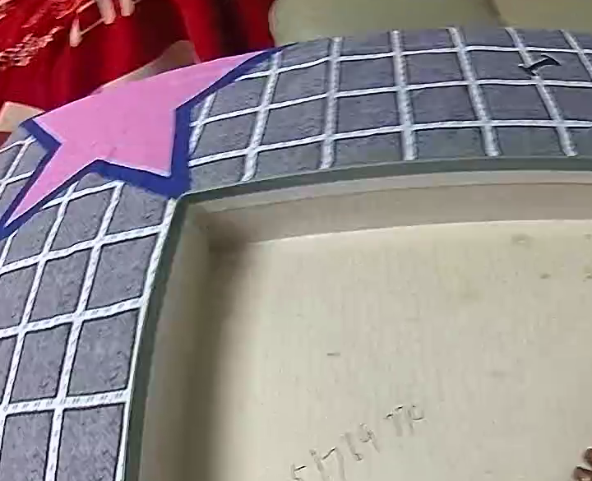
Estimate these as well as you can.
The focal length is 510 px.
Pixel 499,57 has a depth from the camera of 291mm.
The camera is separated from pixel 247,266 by 216mm.
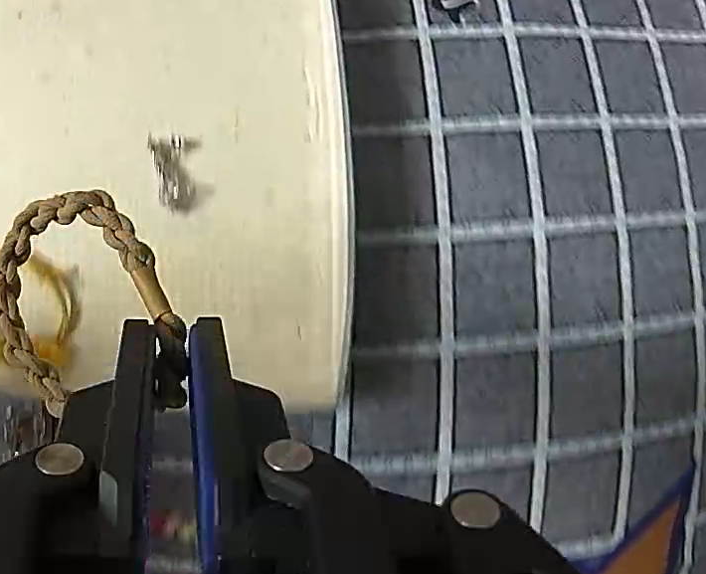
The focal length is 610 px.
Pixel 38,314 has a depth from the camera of 228mm.
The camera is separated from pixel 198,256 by 234mm.
